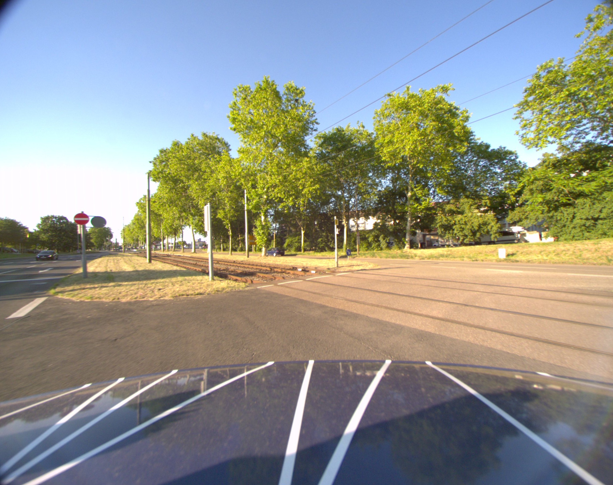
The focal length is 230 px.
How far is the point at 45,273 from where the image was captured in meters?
16.7

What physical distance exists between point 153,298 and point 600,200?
115 ft

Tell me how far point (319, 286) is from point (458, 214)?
3136cm

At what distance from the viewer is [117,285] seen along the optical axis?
9.66 metres

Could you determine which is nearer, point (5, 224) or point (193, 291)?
point (193, 291)

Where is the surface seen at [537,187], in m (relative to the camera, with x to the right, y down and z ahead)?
(25.63, -6.03, 24.70)

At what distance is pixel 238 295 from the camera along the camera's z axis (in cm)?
772

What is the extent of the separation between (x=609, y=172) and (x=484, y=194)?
15.1 meters

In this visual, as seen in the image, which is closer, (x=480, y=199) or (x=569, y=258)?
(x=569, y=258)

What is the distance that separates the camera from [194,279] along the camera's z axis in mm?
11214

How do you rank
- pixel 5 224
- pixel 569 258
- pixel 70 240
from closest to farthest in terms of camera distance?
1. pixel 569 258
2. pixel 5 224
3. pixel 70 240

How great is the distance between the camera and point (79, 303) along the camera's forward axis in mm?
7154

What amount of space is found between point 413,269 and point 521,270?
20.6ft

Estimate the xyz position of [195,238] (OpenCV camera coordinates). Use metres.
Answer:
(-23.89, -0.81, 49.78)

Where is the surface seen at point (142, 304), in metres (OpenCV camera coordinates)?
(-4.88, 1.84, 6.87)

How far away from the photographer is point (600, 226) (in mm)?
20828

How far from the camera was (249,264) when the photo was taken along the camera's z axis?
68.2ft

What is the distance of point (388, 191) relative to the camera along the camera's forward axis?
40801 mm

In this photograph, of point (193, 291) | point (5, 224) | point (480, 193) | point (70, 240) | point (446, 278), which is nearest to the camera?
point (193, 291)

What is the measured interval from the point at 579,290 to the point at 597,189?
23783 mm

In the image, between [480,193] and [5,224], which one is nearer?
[480,193]

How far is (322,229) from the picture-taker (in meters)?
54.5

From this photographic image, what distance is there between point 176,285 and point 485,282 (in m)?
12.4
